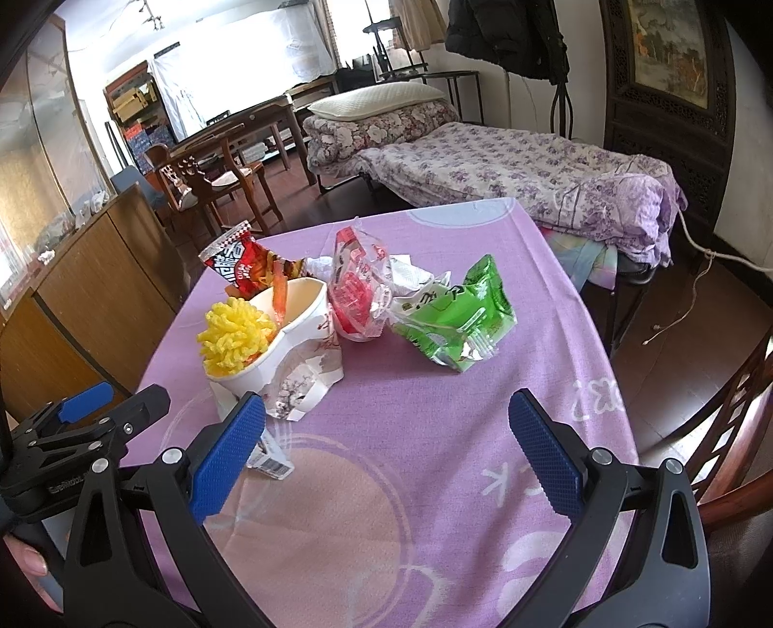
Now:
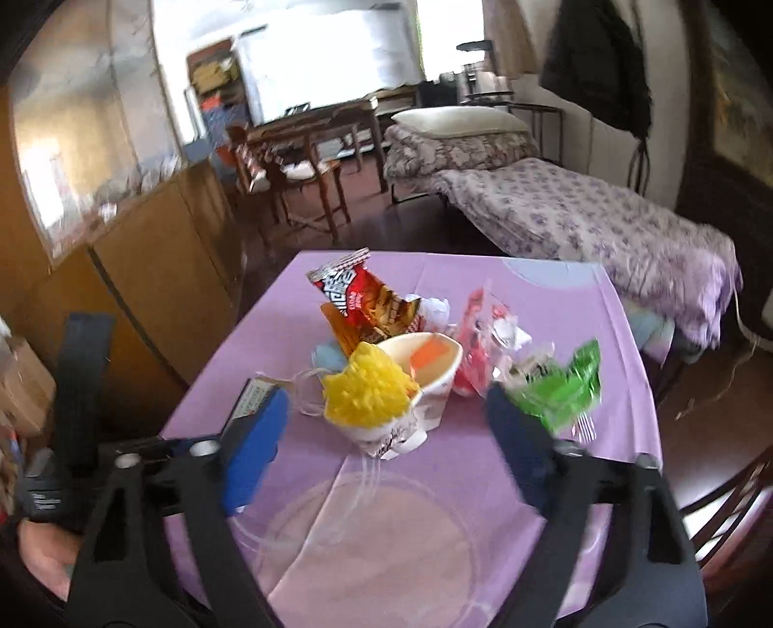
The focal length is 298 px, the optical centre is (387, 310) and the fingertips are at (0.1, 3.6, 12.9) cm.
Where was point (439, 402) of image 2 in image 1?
[332, 351]
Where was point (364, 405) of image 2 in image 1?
[218, 349]
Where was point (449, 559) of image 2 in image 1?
[374, 519]
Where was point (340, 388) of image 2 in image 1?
[204, 339]
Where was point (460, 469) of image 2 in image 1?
[372, 419]
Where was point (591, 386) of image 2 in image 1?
[498, 307]
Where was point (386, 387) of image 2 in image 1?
[234, 329]
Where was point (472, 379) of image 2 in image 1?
[352, 318]
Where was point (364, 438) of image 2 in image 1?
[238, 388]
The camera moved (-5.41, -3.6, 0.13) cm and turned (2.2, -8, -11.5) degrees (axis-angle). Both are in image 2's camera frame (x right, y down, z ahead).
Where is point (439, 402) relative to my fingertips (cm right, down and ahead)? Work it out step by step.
Match in image 1: (332, 351)
Lens distortion: small
Corrected for the turn = (332, 351) rotated by (-2.2, 8, 11.5) degrees = (366, 354)
Disparity in x = 366 − 439 = -73 px
Pixels from centre = 366 − 387 = -21 px
Depth = (focal length × move right − pixels from centre × move ahead) / disparity = (298 × (-5.41) − (-21) × 0.13) / (-73) = (-1612.18 − (-2.73)) / (-73) = -1609.45 / (-73) = 22.0 cm
Right of the camera ≈ 4.0 cm
Down from the camera ≈ 7.2 cm
From the fingertips = (right, down, depth) − fingertips = (4.0, 7.2, 22.0) − (0.1, 3.6, 12.9) = (3.9, 3.6, 9.1) cm
Between the fingers? no
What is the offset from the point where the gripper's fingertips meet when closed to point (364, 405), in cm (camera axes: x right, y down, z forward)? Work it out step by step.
Match in image 1: (218, 349)
Lens distortion: too large to triangulate
Estimated depth ≈ 13.5 cm
Right of the camera ≈ -1.1 cm
Down from the camera ≈ 4.5 cm
From the fingertips = (right, down, depth) − fingertips = (-1.1, 4.5, 13.5) − (0.1, 3.6, 12.9) = (-1.2, 0.9, 0.6) cm
Between the fingers? yes
